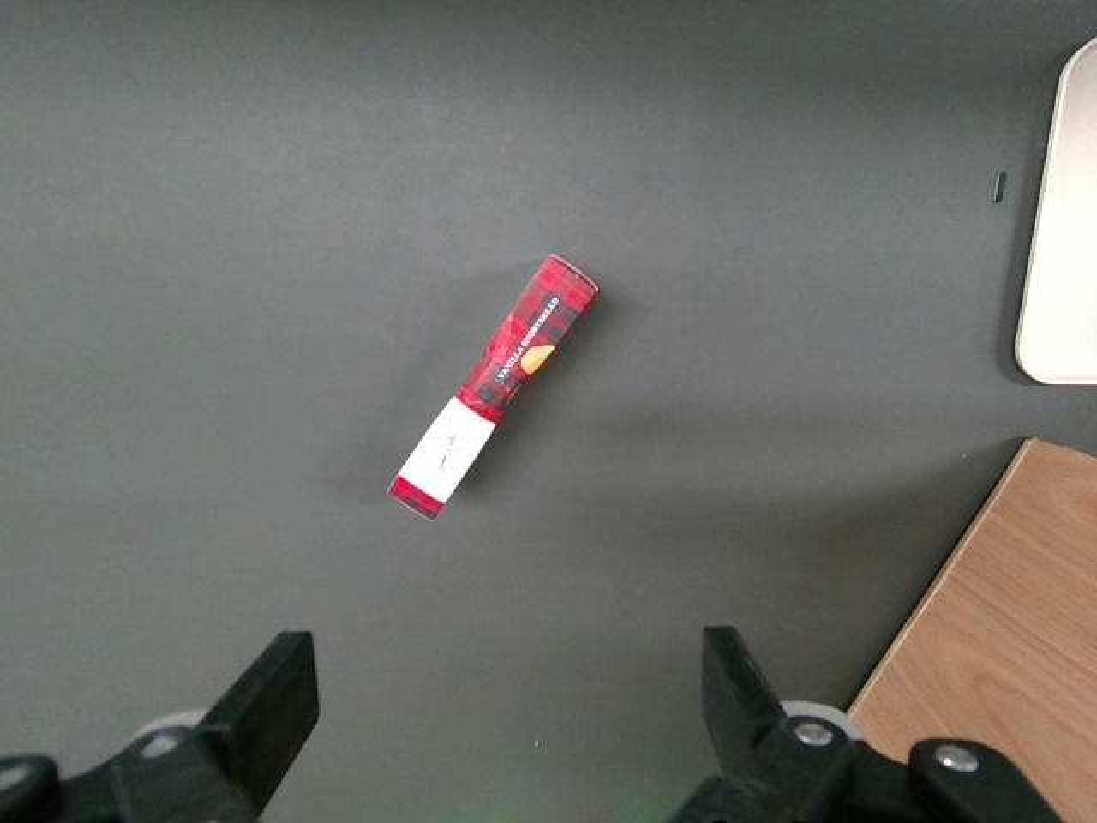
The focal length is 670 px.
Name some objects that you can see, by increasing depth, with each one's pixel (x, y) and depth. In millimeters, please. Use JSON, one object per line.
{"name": "red snack packet", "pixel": [556, 297], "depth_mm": 462}
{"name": "wooden board", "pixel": [1000, 650], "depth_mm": 509}

